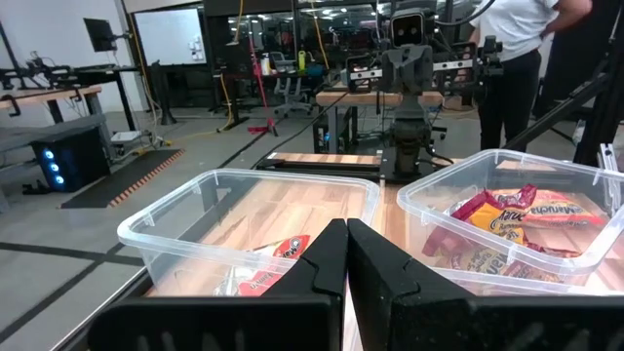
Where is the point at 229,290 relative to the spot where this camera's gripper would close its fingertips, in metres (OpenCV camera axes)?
(-0.096, 0.093, 0.206)

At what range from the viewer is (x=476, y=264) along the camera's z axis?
305mm

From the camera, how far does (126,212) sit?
2.495 meters

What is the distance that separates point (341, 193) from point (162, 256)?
0.762 feet

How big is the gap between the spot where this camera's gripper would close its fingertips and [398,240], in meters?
0.456

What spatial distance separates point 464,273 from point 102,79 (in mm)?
4206

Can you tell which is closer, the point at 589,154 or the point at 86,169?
the point at 589,154

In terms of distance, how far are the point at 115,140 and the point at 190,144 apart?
2.757ft

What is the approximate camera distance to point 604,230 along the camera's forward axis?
0.286 metres

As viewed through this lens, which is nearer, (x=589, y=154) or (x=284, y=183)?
(x=284, y=183)

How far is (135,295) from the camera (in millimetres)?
440

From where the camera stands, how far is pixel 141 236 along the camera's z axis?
0.318 meters

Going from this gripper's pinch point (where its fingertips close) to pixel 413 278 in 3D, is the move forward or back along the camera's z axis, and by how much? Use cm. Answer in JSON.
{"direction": "back", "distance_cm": 4.5}

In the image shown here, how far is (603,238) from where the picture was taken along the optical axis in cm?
27.5

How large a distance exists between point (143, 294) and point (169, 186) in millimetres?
2693

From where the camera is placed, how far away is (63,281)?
70.24 inches

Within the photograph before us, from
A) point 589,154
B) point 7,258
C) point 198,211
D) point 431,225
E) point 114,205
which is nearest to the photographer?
point 431,225

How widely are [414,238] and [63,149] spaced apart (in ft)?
11.283

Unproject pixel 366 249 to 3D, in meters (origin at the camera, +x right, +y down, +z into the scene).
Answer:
(0.013, 0.018, 0.080)

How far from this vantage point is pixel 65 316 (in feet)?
5.084

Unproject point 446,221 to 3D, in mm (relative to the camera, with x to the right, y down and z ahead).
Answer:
(133, 44, 320)

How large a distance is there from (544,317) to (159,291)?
402 mm

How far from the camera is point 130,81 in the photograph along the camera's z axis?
4982 mm

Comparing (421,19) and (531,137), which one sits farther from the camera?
(531,137)

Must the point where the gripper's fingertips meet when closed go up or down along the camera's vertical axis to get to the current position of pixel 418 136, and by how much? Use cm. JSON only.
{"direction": "up", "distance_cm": 11.1}

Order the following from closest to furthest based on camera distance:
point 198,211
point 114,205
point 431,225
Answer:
point 431,225
point 198,211
point 114,205

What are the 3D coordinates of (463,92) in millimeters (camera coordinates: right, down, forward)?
(226, -131, 477)
